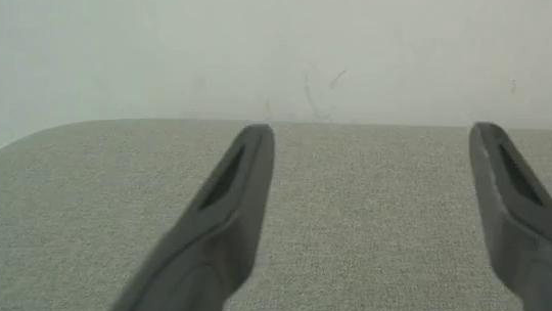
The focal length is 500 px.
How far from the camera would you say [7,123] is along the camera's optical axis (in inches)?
32.06

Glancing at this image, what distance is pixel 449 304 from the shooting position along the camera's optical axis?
29.5cm

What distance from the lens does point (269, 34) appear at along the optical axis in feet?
2.099

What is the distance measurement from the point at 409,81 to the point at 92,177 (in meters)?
0.367

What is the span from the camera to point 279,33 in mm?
635

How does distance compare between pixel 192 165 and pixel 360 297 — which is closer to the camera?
pixel 360 297

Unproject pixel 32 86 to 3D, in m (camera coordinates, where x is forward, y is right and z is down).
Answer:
(0.768, -0.328, -0.099)

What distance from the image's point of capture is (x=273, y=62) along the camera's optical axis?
2.166ft

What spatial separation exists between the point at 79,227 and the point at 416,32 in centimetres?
40.3

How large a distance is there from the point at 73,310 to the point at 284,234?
0.425ft

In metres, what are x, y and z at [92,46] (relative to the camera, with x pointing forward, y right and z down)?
(0.709, -0.236, -0.144)

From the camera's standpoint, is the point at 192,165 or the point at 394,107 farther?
the point at 394,107

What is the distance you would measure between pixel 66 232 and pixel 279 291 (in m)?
0.176

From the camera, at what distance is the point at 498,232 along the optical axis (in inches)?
3.16

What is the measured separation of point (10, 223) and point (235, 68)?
1.044 feet

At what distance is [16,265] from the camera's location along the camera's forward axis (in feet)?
1.291

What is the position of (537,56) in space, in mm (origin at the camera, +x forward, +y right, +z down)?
(568, 317, -116)

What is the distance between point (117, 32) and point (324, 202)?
0.424 meters

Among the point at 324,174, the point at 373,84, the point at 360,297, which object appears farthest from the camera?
the point at 373,84

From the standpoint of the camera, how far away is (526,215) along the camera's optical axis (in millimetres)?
76

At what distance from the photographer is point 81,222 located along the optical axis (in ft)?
1.393

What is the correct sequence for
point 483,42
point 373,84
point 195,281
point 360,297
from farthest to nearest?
point 373,84
point 483,42
point 360,297
point 195,281
